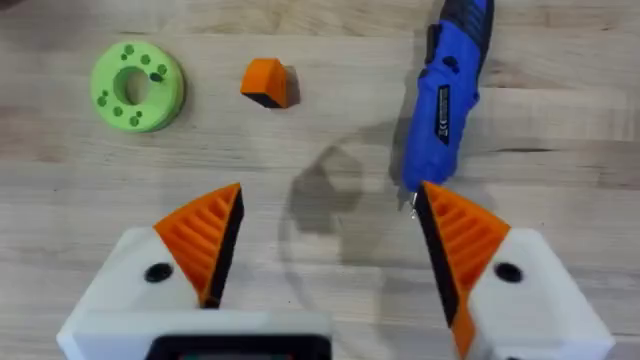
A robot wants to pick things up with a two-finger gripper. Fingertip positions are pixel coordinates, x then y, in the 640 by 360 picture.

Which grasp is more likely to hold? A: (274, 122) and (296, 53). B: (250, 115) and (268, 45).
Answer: B

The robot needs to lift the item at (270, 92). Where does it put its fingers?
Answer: [[238, 78], [287, 77]]

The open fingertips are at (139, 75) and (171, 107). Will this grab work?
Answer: No

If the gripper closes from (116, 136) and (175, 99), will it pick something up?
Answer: No

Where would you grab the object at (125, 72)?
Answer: [[141, 139], [144, 94]]

